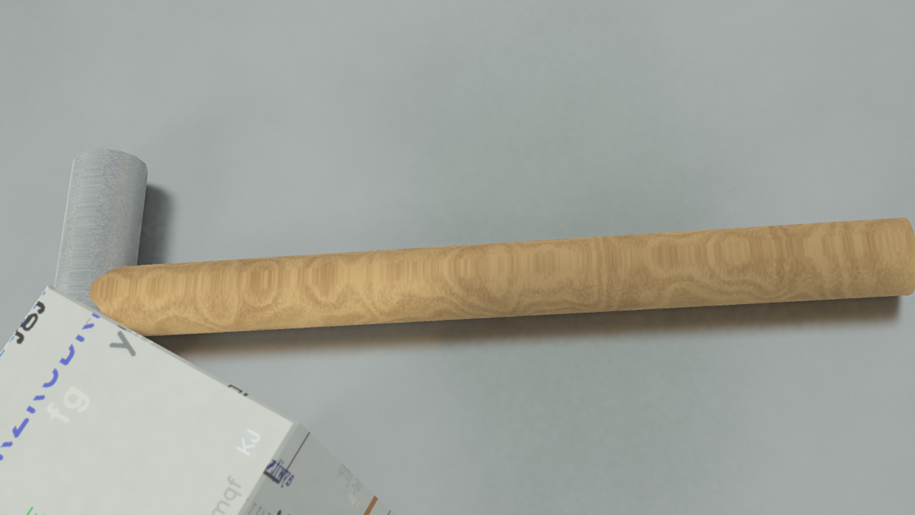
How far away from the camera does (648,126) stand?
1.360 feet

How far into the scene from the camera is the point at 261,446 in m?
0.23

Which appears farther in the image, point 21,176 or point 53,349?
point 21,176

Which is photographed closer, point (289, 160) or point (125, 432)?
point (125, 432)

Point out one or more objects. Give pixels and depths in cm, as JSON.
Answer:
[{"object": "hammer", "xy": [455, 270], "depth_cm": 37.6}]

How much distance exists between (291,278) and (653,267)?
0.12m

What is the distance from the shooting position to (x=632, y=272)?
36.7cm

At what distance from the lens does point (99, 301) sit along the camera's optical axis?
15.41 inches

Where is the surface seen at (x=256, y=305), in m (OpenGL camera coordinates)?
(-0.067, -0.016, -0.384)

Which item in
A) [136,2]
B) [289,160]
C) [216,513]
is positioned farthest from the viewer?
[136,2]

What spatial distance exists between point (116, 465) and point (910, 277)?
0.25 meters

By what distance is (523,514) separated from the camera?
36.6cm

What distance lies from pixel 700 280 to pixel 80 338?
200 mm

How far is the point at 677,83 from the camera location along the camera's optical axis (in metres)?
0.42

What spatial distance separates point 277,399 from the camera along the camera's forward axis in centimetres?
39.4

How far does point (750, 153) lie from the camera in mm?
404

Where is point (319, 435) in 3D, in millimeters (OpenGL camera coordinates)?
(-47, -60, -387)

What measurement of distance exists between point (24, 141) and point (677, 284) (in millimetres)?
262
